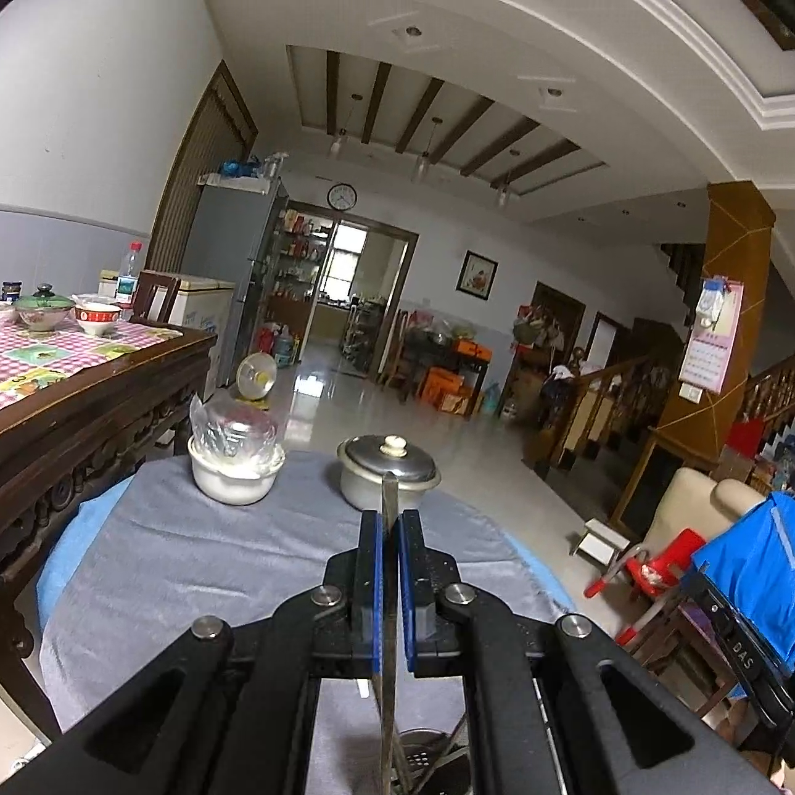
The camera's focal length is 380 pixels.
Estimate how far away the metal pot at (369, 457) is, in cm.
77.2
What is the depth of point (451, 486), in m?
2.474
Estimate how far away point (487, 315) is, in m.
4.917
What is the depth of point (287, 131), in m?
3.197
